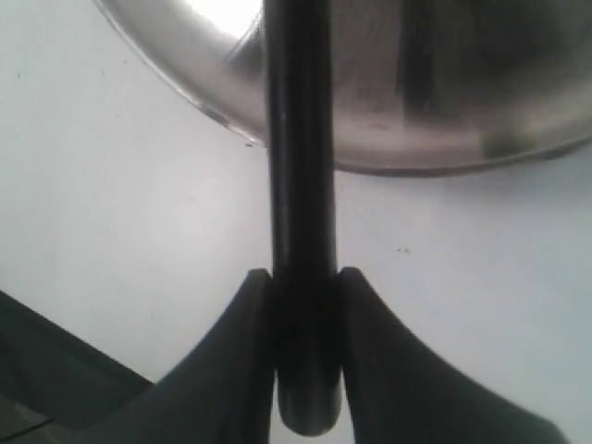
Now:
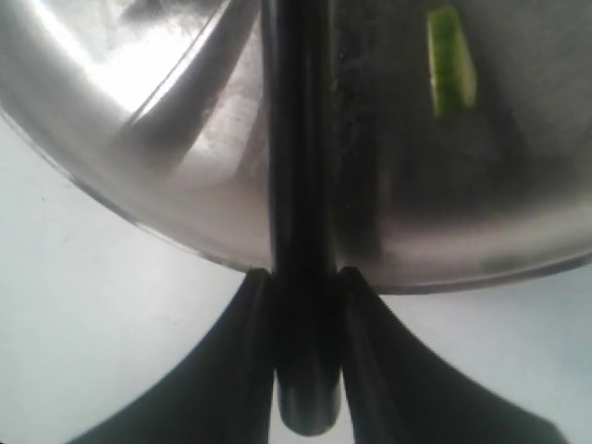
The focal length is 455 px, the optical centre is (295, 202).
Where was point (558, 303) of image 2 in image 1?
[541, 211]
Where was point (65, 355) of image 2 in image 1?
[110, 230]
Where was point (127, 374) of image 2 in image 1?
[159, 252]
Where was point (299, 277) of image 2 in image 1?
moved
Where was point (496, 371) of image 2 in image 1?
[478, 274]
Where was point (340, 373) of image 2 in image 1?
on the gripper
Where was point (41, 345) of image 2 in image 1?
[91, 219]
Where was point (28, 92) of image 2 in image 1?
out of view
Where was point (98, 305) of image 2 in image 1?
[143, 185]
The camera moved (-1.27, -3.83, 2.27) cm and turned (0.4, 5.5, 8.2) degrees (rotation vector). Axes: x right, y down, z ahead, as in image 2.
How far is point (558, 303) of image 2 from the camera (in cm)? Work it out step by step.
In image 1: (541, 211)
Lens distortion: small
Corrected for the turn = (541, 211) rotated by (-0.4, -5.5, -8.2) degrees = (486, 183)
Parallax in y = 183 - 303 = -120 px
Pixels from centre = 183 - 202 = -19 px
Depth = (focal length * move down - pixels from centre * move ahead) / parallax = (455 * (-3.83) - (-19) * 2.27) / (-120) = (-1742.65 - (-43.13)) / (-120) = -1699.52 / (-120) = 14.2 cm
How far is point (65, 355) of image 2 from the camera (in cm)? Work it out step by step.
In image 1: (110, 230)
Lens distortion: small
Corrected for the turn = (110, 230) rotated by (-0.4, -5.5, -8.2) degrees = (63, 265)
Parallax in y = 265 - 355 = -90 px
Pixels from centre = 265 - 202 = 63 px
Depth = (focal length * move down - pixels from centre * move ahead) / parallax = (455 * (-3.83) - 63 * 2.27) / (-90) = (-1742.65 - 143.01) / (-90) = -1885.66 / (-90) = 21.0 cm
